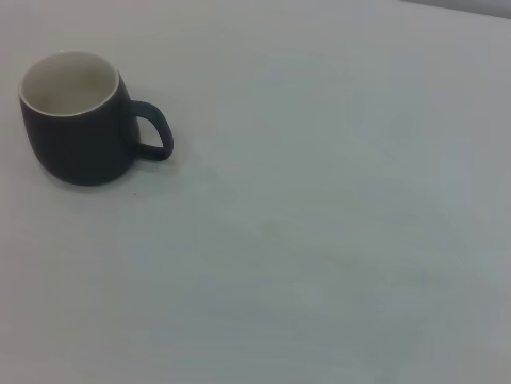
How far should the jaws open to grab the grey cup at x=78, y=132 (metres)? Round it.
Roughly 0.09 metres.
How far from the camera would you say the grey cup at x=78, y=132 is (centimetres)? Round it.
Roughly 53 centimetres.
